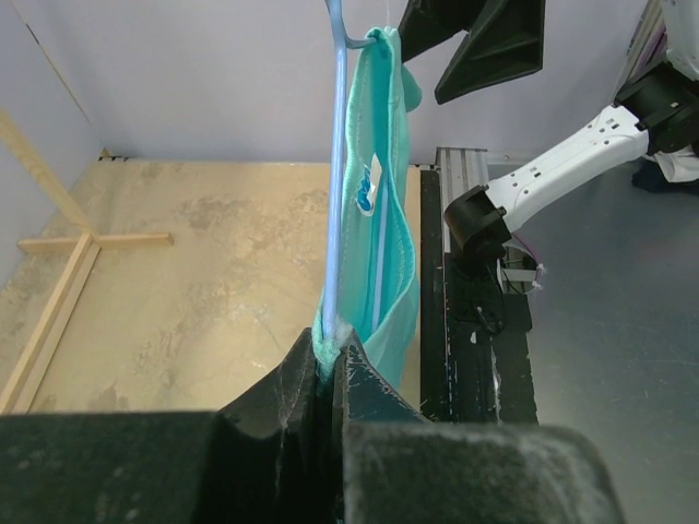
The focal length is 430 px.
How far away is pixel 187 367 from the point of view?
0.612m

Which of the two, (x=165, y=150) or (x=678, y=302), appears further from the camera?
(x=165, y=150)

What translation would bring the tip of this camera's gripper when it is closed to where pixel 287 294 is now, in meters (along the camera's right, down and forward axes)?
(-0.099, 0.021, 0.531)

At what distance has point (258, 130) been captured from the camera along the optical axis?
0.866 meters

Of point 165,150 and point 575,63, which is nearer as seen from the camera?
point 575,63

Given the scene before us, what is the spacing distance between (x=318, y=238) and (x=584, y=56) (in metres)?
0.539

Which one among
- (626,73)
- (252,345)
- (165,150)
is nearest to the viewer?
(252,345)

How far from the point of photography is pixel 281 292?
683mm

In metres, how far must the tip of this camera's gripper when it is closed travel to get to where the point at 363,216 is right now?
0.058

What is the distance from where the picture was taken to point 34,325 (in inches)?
26.23

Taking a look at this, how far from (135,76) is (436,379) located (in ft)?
2.534

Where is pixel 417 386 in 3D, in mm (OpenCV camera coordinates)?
(86, 166, 582)

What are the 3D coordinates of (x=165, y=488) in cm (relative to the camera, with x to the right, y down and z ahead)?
(-1.3, 1.6, 2.9)

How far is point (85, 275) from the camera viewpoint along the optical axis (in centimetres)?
70.8

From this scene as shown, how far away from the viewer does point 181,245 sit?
2.470 feet

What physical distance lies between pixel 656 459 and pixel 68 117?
3.720 ft

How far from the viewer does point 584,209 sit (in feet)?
2.465

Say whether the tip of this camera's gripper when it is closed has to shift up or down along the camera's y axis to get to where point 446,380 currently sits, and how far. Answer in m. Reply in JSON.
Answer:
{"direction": "down", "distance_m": 0.133}

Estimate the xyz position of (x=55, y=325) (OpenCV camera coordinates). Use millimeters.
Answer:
(-458, 92, 642)

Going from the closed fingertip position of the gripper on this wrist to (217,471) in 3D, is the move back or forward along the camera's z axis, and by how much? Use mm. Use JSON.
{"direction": "back", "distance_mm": 110}

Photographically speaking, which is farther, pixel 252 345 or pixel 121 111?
pixel 121 111

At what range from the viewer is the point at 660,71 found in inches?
19.63

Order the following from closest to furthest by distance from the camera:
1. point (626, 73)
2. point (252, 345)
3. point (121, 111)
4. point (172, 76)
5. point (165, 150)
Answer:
point (252, 345), point (626, 73), point (172, 76), point (121, 111), point (165, 150)

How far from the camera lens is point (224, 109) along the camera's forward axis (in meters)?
0.836

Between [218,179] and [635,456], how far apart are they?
812 millimetres

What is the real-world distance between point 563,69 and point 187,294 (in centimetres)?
73.4

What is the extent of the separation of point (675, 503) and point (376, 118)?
0.556 metres
